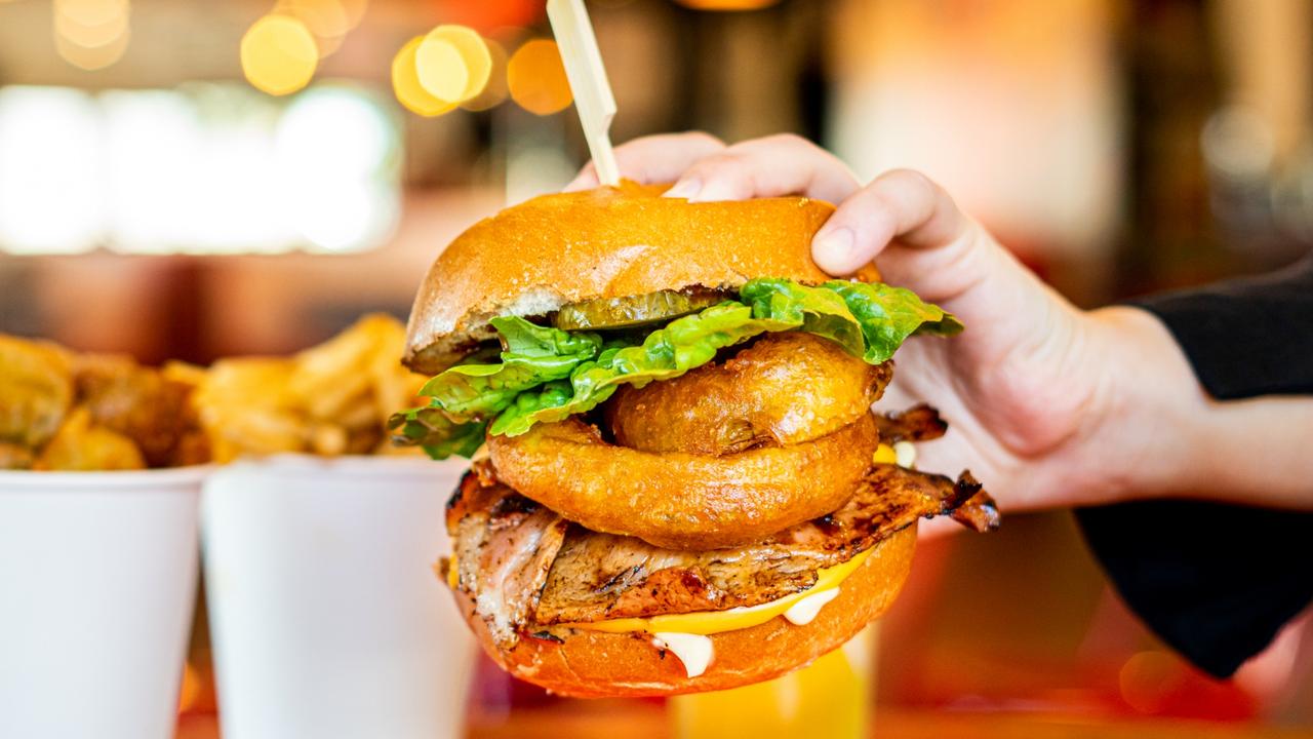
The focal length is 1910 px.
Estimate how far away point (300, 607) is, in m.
0.530
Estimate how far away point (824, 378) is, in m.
0.443
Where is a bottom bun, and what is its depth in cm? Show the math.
Location: (731, 647)
Edge pixels: (507, 671), (897, 595)
Apparent span = √((897 - 507)² + (671 - 595)²) = 397 px
Actual span ≈ 9.3 cm
Distance = focal length × actual span / apparent span = 1910 × 9.3 / 397 = 44.7 cm
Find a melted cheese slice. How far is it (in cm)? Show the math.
Location: (732, 613)
Edge pixels: (572, 626), (870, 552)
Apparent span = √((870 - 572)² + (626 - 552)²) = 307 px
Actual span ≈ 7.0 cm
Distance = focal length × actual span / apparent span = 1910 × 7.0 / 307 = 43.6 cm
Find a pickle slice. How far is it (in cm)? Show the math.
Location: (634, 309)
Edge pixels: (552, 321), (726, 295)
Apparent span = √((726 - 552)² + (321 - 295)²) = 176 px
Actual span ≈ 4.0 cm
Distance = focal length × actual span / apparent span = 1910 × 4.0 / 176 = 43.4 cm
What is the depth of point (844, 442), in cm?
44.9
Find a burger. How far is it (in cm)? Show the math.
Location: (670, 439)
Edge pixels: (428, 276), (896, 592)
Apparent span = √((896 - 428)² + (592 - 276)²) = 565 px
Actual span ≈ 13.0 cm
Distance = focal length × actual span / apparent span = 1910 × 13.0 / 565 = 43.9 cm
